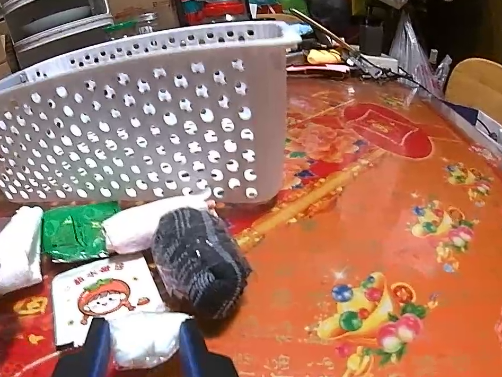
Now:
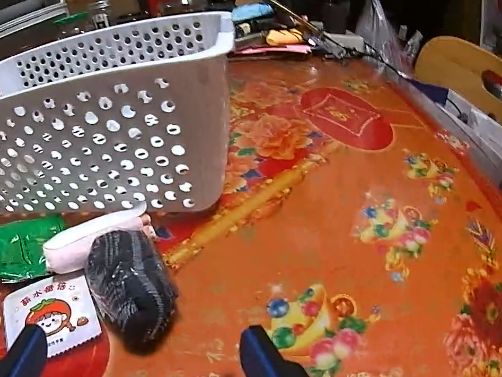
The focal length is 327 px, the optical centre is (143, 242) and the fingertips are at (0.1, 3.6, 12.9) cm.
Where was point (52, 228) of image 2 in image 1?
[109, 212]
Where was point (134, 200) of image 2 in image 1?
[195, 188]
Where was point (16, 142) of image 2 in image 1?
[80, 118]
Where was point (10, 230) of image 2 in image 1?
[63, 213]
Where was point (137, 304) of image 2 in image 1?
[214, 273]
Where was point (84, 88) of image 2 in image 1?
[160, 64]
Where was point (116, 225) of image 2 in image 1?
[183, 204]
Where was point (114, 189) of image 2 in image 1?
[177, 174]
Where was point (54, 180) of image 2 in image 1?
[115, 163]
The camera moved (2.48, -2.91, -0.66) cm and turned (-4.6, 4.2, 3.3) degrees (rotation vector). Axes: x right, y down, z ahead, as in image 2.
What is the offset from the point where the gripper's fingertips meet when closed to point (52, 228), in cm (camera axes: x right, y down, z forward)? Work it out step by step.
Same point in image 1: (109, 212)
Lens distortion: small
Corrected for the turn = (109, 212) rotated by (4.6, -4.2, -3.3) degrees = (82, 188)
Parallax in y = 188 − 228 = -40 px
Pixels from centre = 188 − 242 = -54 px
Depth = (focal length × move down − pixels from centre × move ahead) ÷ parallax = (327 × (-2.91) − (-54) × (-0.66)) ÷ (-40) = (-951.57 − 35.64) ÷ (-40) = -987.21 ÷ (-40) = 24.7 cm
Right of the camera ≈ -7.1 cm
Down from the camera ≈ -1.1 cm
From the fingertips = (right, down, depth) − fingertips = (-7.1, -1.1, 24.7) − (0.1, 3.6, 12.9) = (-7.2, -4.7, 11.8) cm
Would closing now pinch that exact spot? no
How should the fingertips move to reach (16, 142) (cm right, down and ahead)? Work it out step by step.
Same point in image 1: (80, 118)
Lens distortion: large, but it mostly cancels out here
Corrected for the turn = (80, 118) rotated by (4.6, -4.2, -3.3) degrees = (44, 89)
Parallax in y = 89 − 142 = -53 px
Pixels from centre = 89 − 242 = -153 px
Depth = (focal length × move down − pixels from centre × move ahead) ÷ parallax = (327 × (-2.91) − (-153) × (-0.66)) ÷ (-53) = (-951.57 − 100.98) ÷ (-53) = -1052.55 ÷ (-53) = 19.9 cm
Right of the camera ≈ -8.5 cm
Down from the camera ≈ -6.6 cm
From the fingertips = (right, down, depth) − fingertips = (-8.5, -6.6, 19.9) − (0.1, 3.6, 12.9) = (-8.6, -10.2, 7.0) cm
Would closing now pinch that exact spot? no
